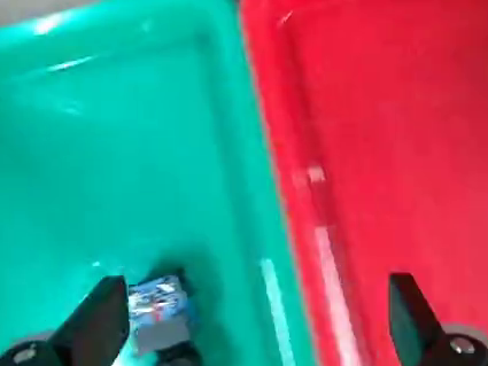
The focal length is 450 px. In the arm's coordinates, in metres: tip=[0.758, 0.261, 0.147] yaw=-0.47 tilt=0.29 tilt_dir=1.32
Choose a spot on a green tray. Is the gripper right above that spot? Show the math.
Green tray: pixel (92, 148)
Going straight down, the gripper lands at: (284, 244)
Gap right in the image ≈ -0.133 m
Gap up in the image ≈ 0.060 m
Image right, in the arm's axes = (cos(yaw), sin(yaw)) = (cos(-0.47), sin(-0.47)) = (0.892, -0.453)
Image up, in the arm's axes = (-sin(yaw), cos(yaw)) = (0.453, 0.892)
Move = gap right × image right + gap up × image up = -0.133 × (0.892, -0.453) + 0.060 × (0.453, 0.892) = (-0.091, 0.114) m
Target = tip + move = (0.758, 0.261) + (-0.091, 0.114) = (0.667, 0.375) m
Distance to move = √((-0.091)² + 0.114²) = 0.146 m
Lined up (within 0.02 m)? 0.146 ≥ 0.02, so no
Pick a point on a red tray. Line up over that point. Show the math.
Red tray: pixel (454, 68)
Going straight down, the gripper lands at: (284, 244)
Gap right in the image ≈ 0.111 m
Gap up in the image ≈ 0.110 m
Image right, in the arm's axes = (cos(yaw), sin(yaw)) = (cos(-0.47), sin(-0.47)) = (0.892, -0.453)
Image up, in the arm's axes = (-sin(yaw), cos(yaw)) = (0.453, 0.892)
Move = gap right × image right + gap up × image up = 0.111 × (0.892, -0.453) + 0.110 × (0.453, 0.892) = (0.149, 0.048) m
Target = tip + move = (0.758, 0.261) + (0.149, 0.048) = (0.907, 0.309) m
Distance to move = √(0.149² + 0.048²) = 0.157 m
Lined up before moving (within 0.02 m)? 0.157 ≥ 0.02, so no
